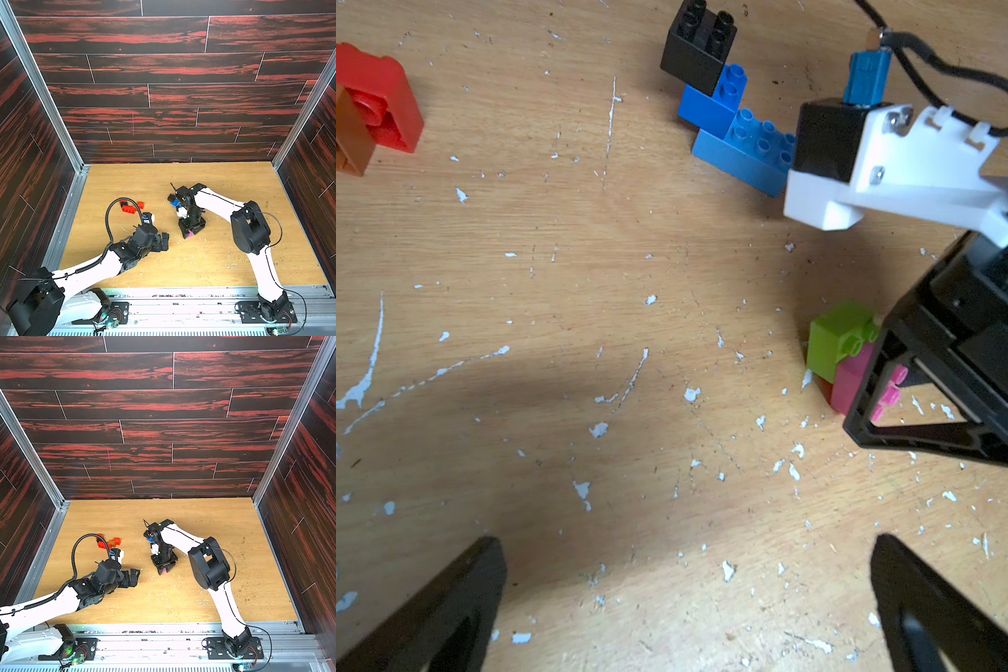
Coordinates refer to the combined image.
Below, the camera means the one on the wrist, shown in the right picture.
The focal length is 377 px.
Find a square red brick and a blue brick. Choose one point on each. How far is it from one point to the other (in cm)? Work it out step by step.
Square red brick: at (373, 88), depth ≈ 16.2 cm
Blue brick: at (713, 104), depth ≈ 21.2 cm
Difference in the image plane ≈ 15.3 cm
Depth difference = 21.2 − 16.2 = 5.0 cm
Distance = √(difference in the image plane² + depth difference²) = √(15.3² + 5.0²) = 16.1 cm
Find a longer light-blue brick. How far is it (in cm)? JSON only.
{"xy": [745, 152], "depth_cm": 23.3}
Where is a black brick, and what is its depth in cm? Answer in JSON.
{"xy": [698, 43], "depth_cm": 19.2}
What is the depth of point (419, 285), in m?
0.173
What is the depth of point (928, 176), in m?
0.141
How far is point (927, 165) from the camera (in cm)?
14.1
